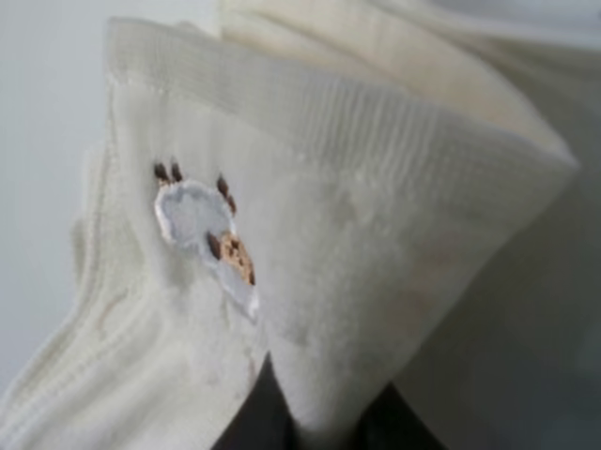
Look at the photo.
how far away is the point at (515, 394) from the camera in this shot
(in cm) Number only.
11.6
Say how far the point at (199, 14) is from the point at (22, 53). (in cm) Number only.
15.1
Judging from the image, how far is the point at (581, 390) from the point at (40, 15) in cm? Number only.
27.2
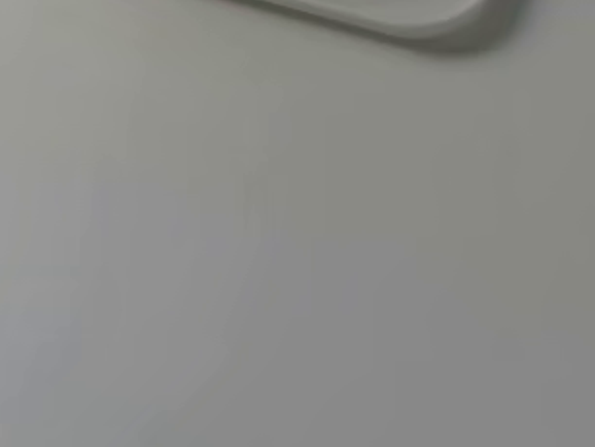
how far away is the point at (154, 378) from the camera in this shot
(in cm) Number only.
41.8
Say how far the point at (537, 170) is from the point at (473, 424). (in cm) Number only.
11.7
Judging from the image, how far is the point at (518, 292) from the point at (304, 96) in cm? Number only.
12.8
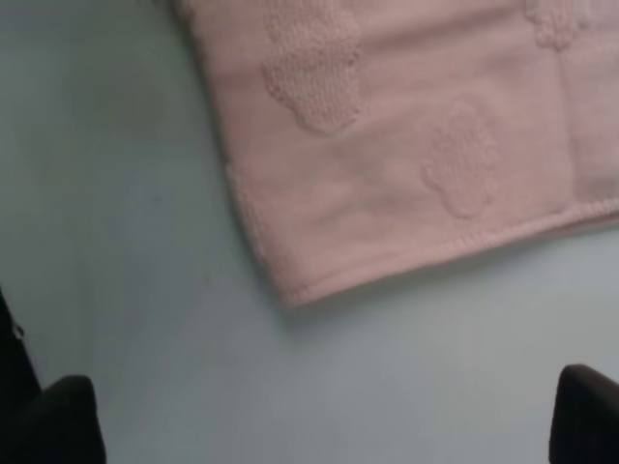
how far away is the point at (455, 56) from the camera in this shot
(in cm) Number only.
19.8
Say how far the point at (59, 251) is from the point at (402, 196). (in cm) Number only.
12.6
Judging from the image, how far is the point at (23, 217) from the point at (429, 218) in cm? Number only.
14.5
